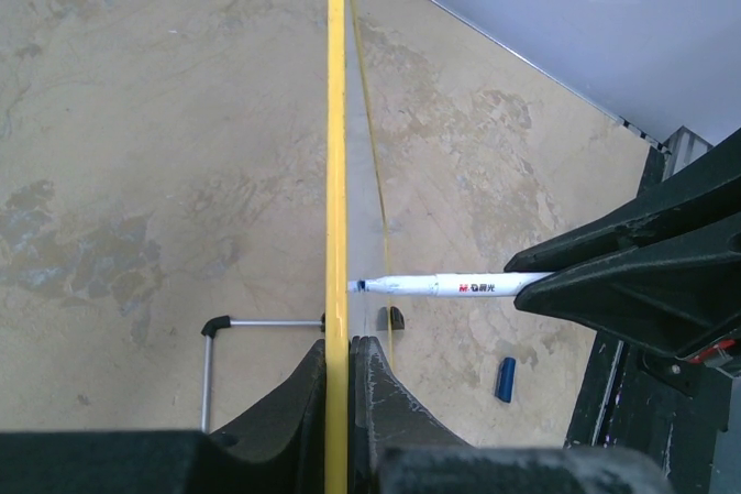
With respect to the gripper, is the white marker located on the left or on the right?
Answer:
For the white marker, it's right.
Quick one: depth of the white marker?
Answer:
19.6 cm.
